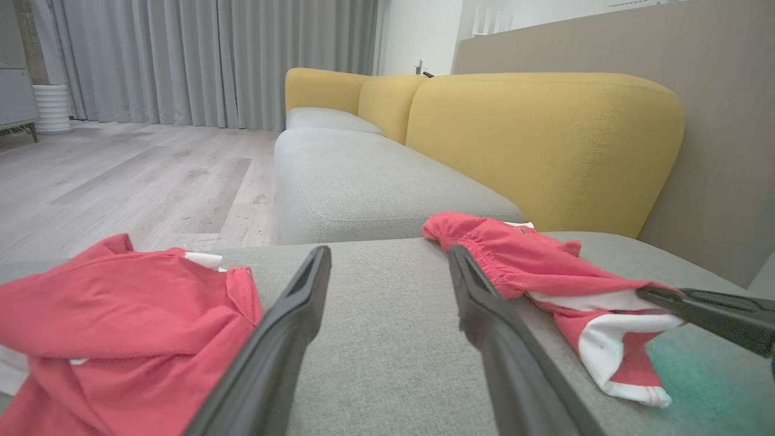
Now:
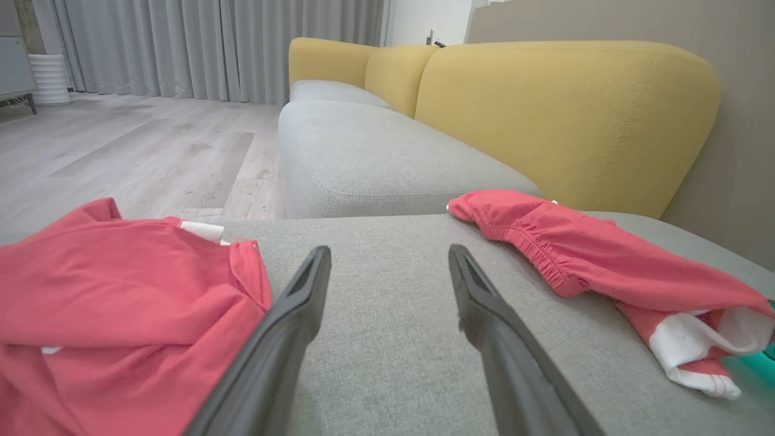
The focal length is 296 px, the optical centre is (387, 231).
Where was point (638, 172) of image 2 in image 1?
[611, 194]
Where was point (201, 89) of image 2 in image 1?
[199, 116]
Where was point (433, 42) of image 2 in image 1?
[422, 72]
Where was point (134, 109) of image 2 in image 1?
[134, 137]
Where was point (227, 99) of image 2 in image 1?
[225, 126]
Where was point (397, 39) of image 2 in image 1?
[389, 67]
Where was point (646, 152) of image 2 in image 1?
[617, 175]
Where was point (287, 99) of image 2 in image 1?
[283, 126]
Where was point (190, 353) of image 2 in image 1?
[194, 361]
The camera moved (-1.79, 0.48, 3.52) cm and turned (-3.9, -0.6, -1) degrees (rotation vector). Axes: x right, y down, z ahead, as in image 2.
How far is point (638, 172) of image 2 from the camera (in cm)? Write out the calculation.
In image 1: (611, 194)
Lens distortion: too large to triangulate
Estimated depth ≈ 63.2 cm
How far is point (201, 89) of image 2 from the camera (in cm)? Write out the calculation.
In image 1: (199, 116)
Lens distortion: small
Corrected for the turn = (199, 116) rotated by (3.9, 0.6, 1) degrees = (200, 90)
Shift in x = 200 - 201 = -1 px, too small to triangulate
Estimated depth ≈ 290.3 cm
